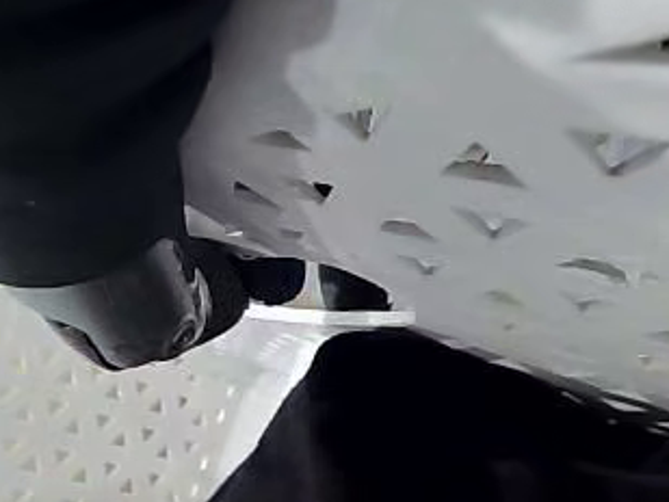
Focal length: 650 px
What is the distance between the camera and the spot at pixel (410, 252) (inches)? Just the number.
3.7
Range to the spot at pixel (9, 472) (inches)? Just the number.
8.7
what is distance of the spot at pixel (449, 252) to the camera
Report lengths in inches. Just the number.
3.5
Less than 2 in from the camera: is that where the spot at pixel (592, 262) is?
No
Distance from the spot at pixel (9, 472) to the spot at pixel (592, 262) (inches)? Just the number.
8.3
